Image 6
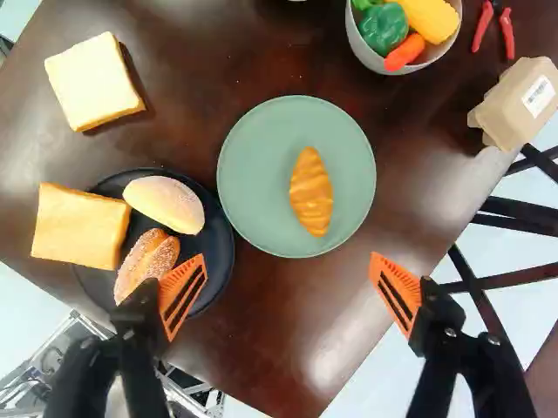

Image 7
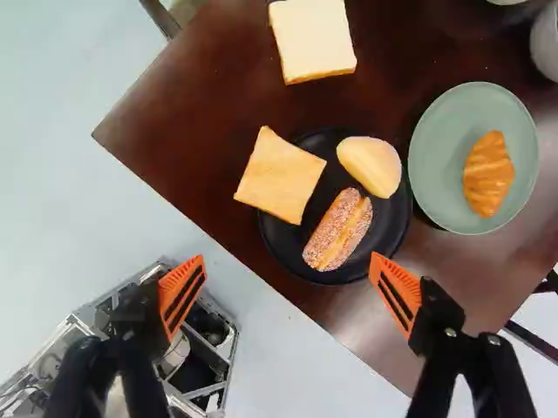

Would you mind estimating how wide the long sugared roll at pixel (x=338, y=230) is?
Approx. 6.4 centimeters
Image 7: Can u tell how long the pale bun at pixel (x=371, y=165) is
Approx. 10.2 centimeters
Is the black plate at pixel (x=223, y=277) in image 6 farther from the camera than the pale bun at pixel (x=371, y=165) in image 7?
Yes
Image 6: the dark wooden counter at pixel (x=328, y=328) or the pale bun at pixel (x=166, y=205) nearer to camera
The pale bun
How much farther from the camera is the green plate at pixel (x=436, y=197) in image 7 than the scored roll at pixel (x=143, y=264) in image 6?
6.0 centimeters
